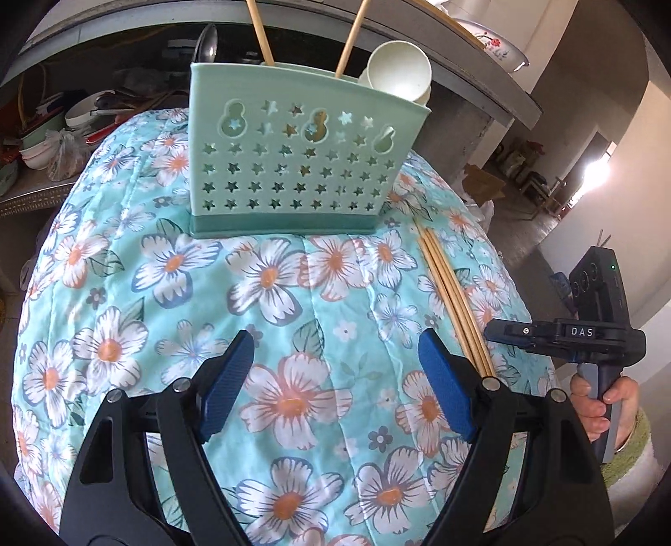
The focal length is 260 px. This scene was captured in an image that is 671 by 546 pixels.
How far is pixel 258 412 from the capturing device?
0.436 ft

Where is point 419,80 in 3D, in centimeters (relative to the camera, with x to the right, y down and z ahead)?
(6.8, -15.5, 16.5)

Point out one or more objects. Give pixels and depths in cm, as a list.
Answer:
- flowered cloth (293, 315): 18.5 cm
- mint green utensil caddy (293, 164): 18.5 cm
- concrete counter (482, 80): 34.4 cm
- white spoon (399, 71): 16.9 cm

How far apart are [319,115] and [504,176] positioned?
453.9cm

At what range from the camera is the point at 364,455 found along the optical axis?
5.34 inches

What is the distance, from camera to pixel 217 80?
11.3cm

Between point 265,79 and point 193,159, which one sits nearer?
point 265,79

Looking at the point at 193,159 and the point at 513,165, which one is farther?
the point at 513,165

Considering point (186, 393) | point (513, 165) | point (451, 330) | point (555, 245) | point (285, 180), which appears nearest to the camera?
point (186, 393)

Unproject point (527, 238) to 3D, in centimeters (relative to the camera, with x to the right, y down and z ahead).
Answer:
(190.8, -28.3, 206.4)

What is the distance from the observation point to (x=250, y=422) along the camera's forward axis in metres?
0.13

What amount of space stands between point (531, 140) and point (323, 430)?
16.528 ft

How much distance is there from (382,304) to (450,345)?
0.254 ft

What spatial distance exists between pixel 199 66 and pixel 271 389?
0.672ft

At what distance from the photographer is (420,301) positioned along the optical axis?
233mm

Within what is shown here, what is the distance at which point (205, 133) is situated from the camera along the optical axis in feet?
0.45

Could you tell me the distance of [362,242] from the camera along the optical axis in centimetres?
25.2

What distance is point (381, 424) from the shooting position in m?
0.15
